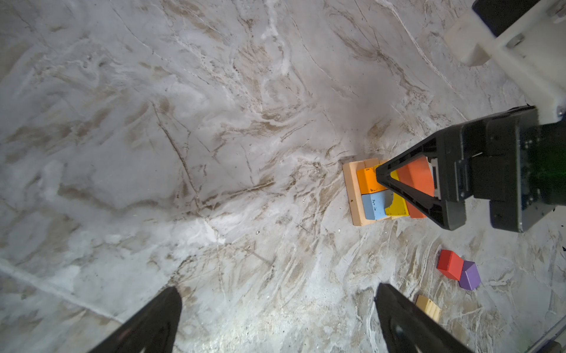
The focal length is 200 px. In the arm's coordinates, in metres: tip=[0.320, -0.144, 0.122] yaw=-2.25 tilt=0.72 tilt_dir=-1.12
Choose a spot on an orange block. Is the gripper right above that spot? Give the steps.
Orange block: at (370, 186)
Where the gripper would land: (237, 259)
Offset right in the image ≈ 0.148 m
Offset up in the image ≈ 0.072 m
Image right, in the arm's axes = (cos(yaw), sin(yaw)) = (cos(-2.25), sin(-2.25)) = (-0.628, -0.778)
Image up, in the arm's axes = (-sin(yaw), cos(yaw)) = (0.778, -0.628)
Move = offset right × image right + offset up × image up = 0.148 × (-0.628, -0.778) + 0.072 × (0.778, -0.628) = (-0.037, -0.160) m
Target = tip + move = (0.320, -0.144) + (-0.037, -0.160) = (0.283, -0.304) m
Length of the move = √((-0.037)² + (-0.160)²) = 0.164 m
Lined up (within 0.02 m)? 0.164 ≥ 0.02, so no
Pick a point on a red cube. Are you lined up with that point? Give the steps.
Red cube: at (451, 264)
Where the gripper would land: (237, 259)
Offset right in the image ≈ 0.306 m
Offset up in the image ≈ -0.023 m
Image right, in the arm's axes = (cos(yaw), sin(yaw)) = (cos(-2.25), sin(-2.25)) = (-0.628, -0.778)
Image up, in the arm's axes = (-sin(yaw), cos(yaw)) = (0.778, -0.628)
Move = offset right × image right + offset up × image up = 0.306 × (-0.628, -0.778) + (-0.023) × (0.778, -0.628) = (-0.210, -0.224) m
Target = tip + move = (0.320, -0.144) + (-0.210, -0.224) = (0.110, -0.368) m
Length of the move = √((-0.210)² + (-0.224)²) = 0.307 m
Lined up (within 0.02 m)? 0.307 ≥ 0.02, so no
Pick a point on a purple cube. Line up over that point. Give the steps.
Purple cube: at (470, 281)
Where the gripper would land: (237, 259)
Offset right in the image ≈ 0.349 m
Offset up in the image ≈ -0.050 m
Image right, in the arm's axes = (cos(yaw), sin(yaw)) = (cos(-2.25), sin(-2.25)) = (-0.628, -0.778)
Image up, in the arm's axes = (-sin(yaw), cos(yaw)) = (0.778, -0.628)
Move = offset right × image right + offset up × image up = 0.349 × (-0.628, -0.778) + (-0.050) × (0.778, -0.628) = (-0.258, -0.240) m
Target = tip + move = (0.320, -0.144) + (-0.258, -0.240) = (0.062, -0.384) m
Length of the move = √((-0.258)² + (-0.240)²) = 0.352 m
Lined up before the move (within 0.02 m)? 0.352 ≥ 0.02, so no
